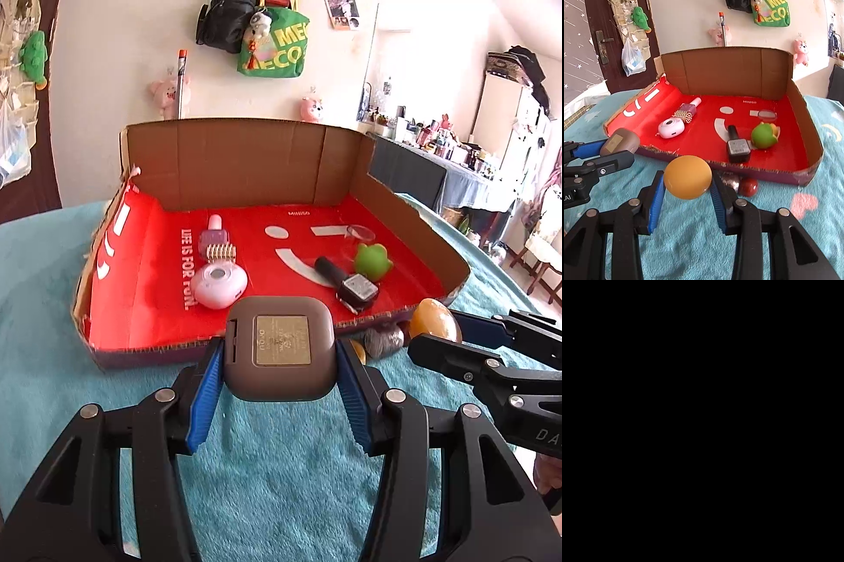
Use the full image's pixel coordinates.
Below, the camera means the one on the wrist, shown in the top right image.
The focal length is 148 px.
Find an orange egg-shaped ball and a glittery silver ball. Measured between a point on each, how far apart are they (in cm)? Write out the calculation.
Orange egg-shaped ball: at (687, 176), depth ≈ 10.6 cm
Glittery silver ball: at (731, 181), depth ≈ 17.1 cm
Gap in the image plane ≈ 5.9 cm
Depth gap = 17.1 - 10.6 = 6.5 cm
Distance = sqrt(gap in the image plane^2 + depth gap^2) = sqrt(5.9^2 + 6.5^2) = 8.8 cm
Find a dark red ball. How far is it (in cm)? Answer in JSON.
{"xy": [748, 186], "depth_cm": 16.2}
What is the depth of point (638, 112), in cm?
34.2
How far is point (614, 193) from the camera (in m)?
0.207
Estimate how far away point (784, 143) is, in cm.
22.2
